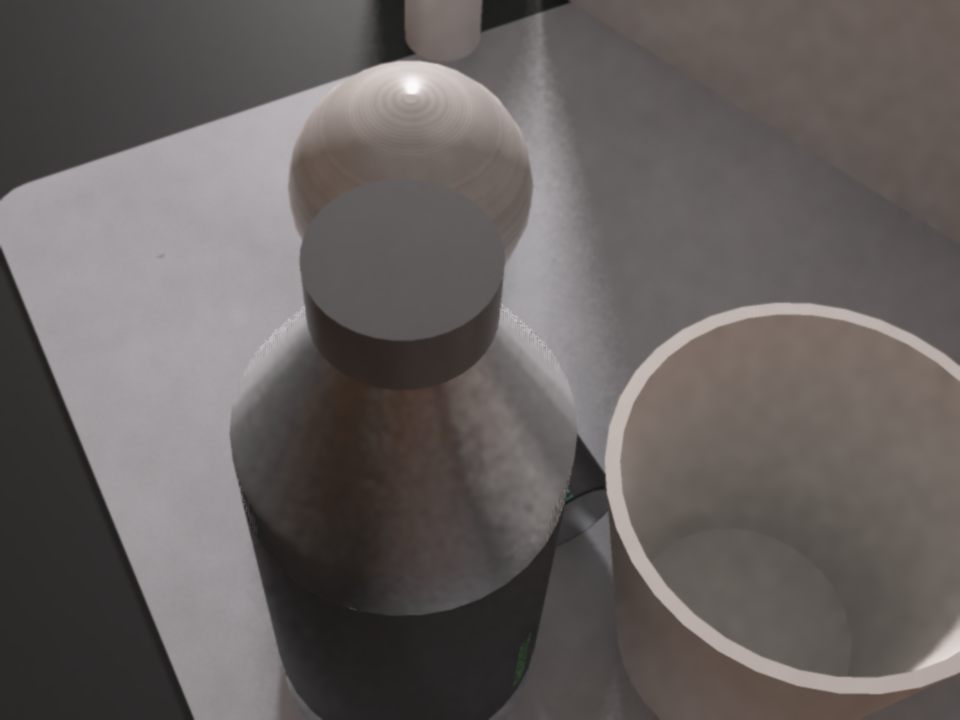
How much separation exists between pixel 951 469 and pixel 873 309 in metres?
0.110

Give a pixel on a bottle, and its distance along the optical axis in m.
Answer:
(404, 464), 0.199 m

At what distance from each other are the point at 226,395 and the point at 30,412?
0.053 metres

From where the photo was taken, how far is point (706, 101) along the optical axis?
421 millimetres

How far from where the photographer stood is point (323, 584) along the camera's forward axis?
0.217 metres

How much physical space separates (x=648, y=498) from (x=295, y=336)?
0.119 meters

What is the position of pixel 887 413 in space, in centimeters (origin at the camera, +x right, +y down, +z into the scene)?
(9.0, 1.2, 28.4)

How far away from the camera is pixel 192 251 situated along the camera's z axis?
1.238 ft

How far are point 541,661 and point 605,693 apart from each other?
0.056ft

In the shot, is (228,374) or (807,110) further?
(807,110)

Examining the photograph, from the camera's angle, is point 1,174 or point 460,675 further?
point 1,174

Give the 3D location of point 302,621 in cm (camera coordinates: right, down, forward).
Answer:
(-3.3, 4.9, 24.0)

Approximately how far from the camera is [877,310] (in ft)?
1.233

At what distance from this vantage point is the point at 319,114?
33.3cm

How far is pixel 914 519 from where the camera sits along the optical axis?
0.288 metres

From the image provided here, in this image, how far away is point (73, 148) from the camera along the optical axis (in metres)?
0.400

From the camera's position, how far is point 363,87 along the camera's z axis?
329mm
